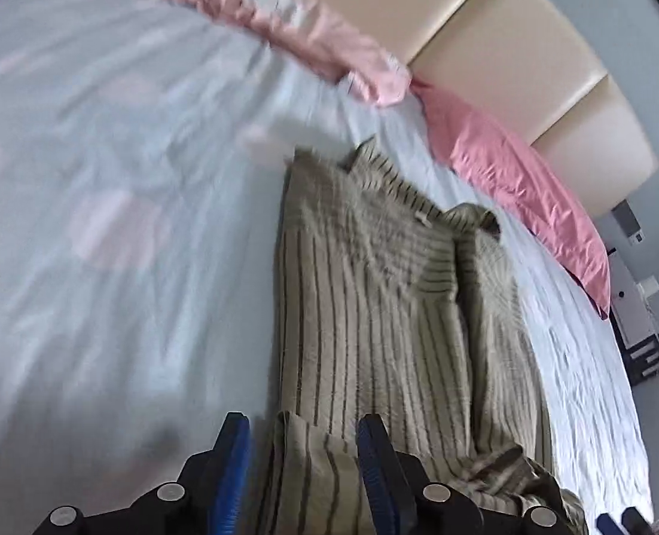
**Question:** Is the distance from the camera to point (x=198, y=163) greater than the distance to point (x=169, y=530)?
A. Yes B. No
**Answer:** A.

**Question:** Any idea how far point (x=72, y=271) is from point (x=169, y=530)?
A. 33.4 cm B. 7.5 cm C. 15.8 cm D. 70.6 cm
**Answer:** C.

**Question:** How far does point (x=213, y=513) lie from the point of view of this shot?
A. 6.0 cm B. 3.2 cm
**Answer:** A.

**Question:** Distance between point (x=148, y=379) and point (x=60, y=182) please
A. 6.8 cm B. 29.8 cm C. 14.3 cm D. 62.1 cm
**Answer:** C.

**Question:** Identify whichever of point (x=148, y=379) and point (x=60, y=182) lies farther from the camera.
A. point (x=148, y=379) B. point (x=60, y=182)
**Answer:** B.

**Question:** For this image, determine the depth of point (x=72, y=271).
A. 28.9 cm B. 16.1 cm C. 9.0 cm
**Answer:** B.

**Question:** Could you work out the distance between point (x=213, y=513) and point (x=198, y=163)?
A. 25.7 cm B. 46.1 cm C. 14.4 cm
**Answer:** A.

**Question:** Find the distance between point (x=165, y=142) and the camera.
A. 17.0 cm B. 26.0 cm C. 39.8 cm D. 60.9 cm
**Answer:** B.

